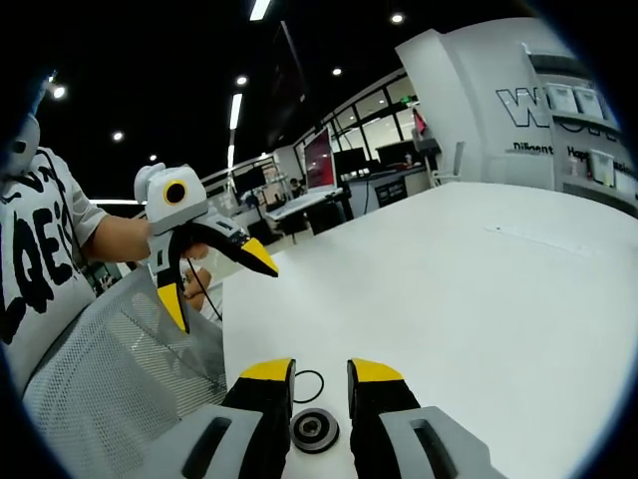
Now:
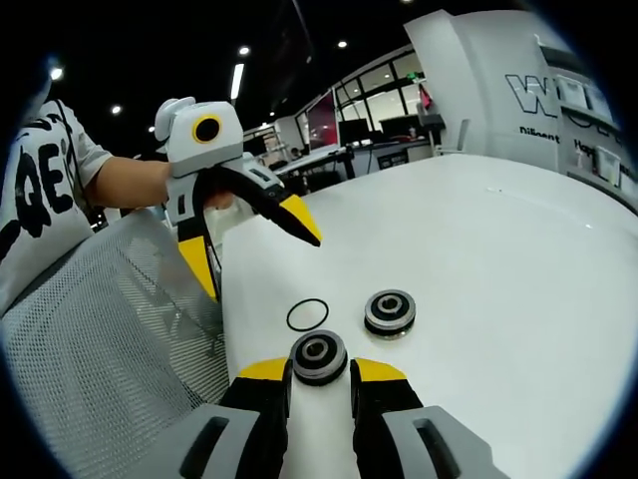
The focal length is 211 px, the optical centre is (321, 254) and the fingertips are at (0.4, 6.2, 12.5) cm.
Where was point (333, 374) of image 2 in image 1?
[326, 446]
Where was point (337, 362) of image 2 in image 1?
[330, 436]
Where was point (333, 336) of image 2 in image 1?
[327, 416]
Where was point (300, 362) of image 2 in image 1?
[298, 436]
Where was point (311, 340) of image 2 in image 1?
[307, 418]
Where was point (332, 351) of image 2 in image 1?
[325, 428]
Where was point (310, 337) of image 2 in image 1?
[306, 415]
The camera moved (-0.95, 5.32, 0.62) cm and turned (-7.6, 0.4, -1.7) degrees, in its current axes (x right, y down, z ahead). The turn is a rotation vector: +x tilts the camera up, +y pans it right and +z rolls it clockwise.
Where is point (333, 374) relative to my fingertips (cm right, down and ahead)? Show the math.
Same point in image 1: (326, 446)
Lens distortion: too large to triangulate
Depth by eye: about 12.8 cm
Right of the camera: about 0.8 cm
Down from the camera: about 8.2 cm
Offset = (right, down, depth) - fingertips = (0.8, 8.2, 12.8) - (0.4, 6.2, 12.5) = (0.4, 2.0, 0.3) cm
Between the fingers? no
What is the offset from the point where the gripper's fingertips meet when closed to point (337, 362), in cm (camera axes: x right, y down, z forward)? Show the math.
Same point in image 1: (330, 436)
Lens distortion: too large to triangulate
Depth by eye: about 13.2 cm
Right of the camera: about 1.1 cm
Down from the camera: about 7.5 cm
Offset = (right, down, depth) - fingertips = (1.1, 7.5, 13.2) - (0.4, 6.2, 12.5) = (0.7, 1.3, 0.7) cm
Between the fingers? maybe
